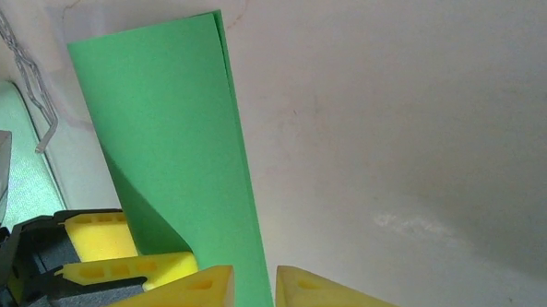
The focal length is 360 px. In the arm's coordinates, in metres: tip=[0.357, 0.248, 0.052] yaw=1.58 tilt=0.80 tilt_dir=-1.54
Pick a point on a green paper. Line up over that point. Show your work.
Green paper: pixel (156, 83)
Spot straight below the gripper: (340, 219)
Error right in the image ≈ -0.089 m
Error up in the image ≈ 0.028 m
Image right, in the arm's axes = (cos(yaw), sin(yaw)) = (cos(1.58), sin(1.58)) = (-0.009, 1.000)
Image up, in the arm's axes = (-sin(yaw), cos(yaw)) = (-1.000, -0.009)
Move = error right × image right + error up × image up = -0.089 × (-0.009, 1.000) + 0.028 × (-1.000, -0.009) = (-0.027, -0.089) m
New position = tip + move = (0.357, 0.248) + (-0.027, -0.089) = (0.330, 0.159) m
Length of the move = √((-0.027)² + (-0.089)²) = 0.093 m
Lined up before the move (within 0.02 m)? 0.093 ≥ 0.02, so no
